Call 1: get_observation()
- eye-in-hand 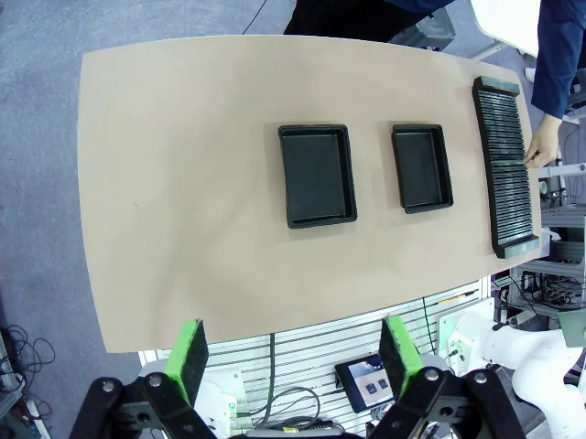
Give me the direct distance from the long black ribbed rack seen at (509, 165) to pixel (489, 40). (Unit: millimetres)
1920
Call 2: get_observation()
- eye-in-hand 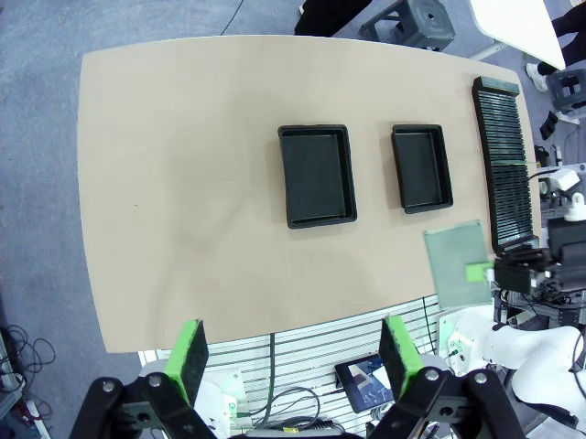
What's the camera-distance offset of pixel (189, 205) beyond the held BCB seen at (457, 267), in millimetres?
177
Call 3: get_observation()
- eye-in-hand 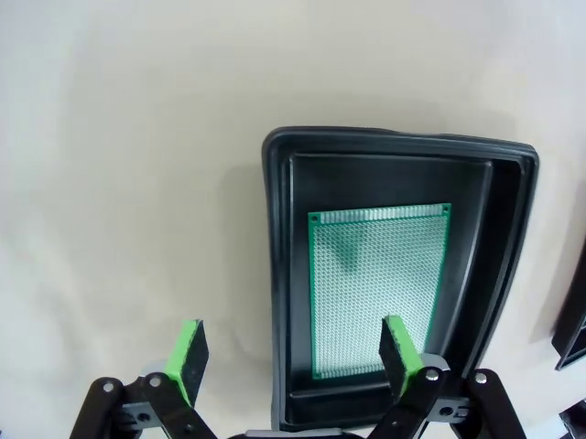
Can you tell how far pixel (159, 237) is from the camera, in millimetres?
161
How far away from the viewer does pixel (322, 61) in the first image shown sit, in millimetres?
633
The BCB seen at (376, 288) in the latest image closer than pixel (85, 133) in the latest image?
no
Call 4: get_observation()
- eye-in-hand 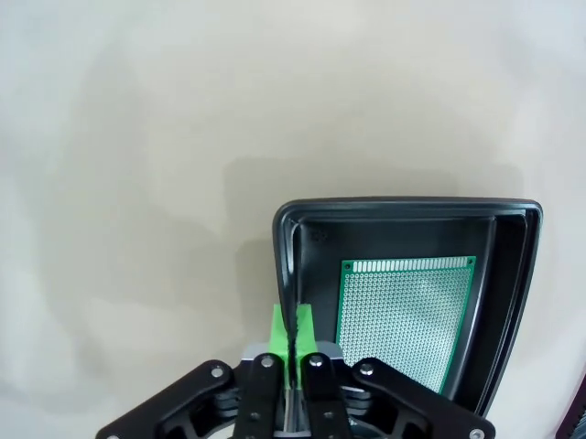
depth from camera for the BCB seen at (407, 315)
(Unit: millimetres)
172
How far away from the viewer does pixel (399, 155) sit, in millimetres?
153
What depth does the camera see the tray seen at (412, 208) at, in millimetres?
134
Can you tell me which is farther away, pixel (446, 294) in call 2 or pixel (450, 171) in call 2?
pixel (450, 171) in call 2
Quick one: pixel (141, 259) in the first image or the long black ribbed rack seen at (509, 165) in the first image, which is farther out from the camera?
long black ribbed rack seen at (509, 165) in the first image
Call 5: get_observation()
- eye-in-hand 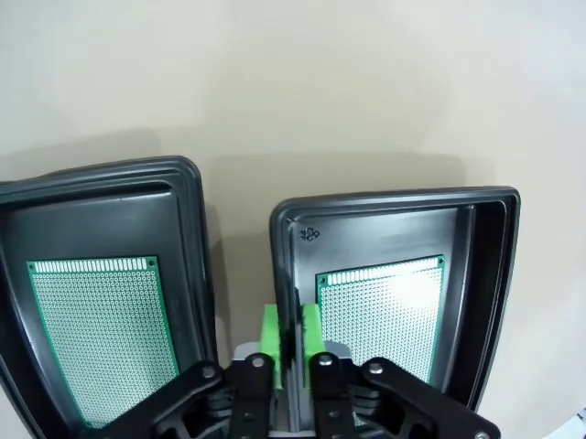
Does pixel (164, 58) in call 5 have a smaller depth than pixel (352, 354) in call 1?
yes
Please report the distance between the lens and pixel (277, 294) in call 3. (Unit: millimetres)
143
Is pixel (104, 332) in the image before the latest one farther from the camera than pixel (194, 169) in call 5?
yes
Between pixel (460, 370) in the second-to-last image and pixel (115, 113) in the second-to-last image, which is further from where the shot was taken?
pixel (460, 370) in the second-to-last image
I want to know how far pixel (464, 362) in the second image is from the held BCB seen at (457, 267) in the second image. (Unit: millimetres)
655
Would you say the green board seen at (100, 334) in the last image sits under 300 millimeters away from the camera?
yes
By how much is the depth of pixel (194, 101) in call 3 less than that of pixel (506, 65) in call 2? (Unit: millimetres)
1864
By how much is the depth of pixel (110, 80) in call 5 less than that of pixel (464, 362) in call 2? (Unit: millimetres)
718
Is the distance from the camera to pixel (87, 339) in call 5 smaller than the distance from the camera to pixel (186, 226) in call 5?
no
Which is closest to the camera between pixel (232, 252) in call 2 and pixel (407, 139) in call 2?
pixel (232, 252) in call 2
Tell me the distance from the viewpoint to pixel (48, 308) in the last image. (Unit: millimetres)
143
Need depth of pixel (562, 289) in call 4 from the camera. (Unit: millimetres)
182
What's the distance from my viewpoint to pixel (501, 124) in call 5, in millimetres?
175
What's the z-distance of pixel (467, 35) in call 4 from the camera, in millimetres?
139
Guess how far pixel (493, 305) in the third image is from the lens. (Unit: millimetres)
168
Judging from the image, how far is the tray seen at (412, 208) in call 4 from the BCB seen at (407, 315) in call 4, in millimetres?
70
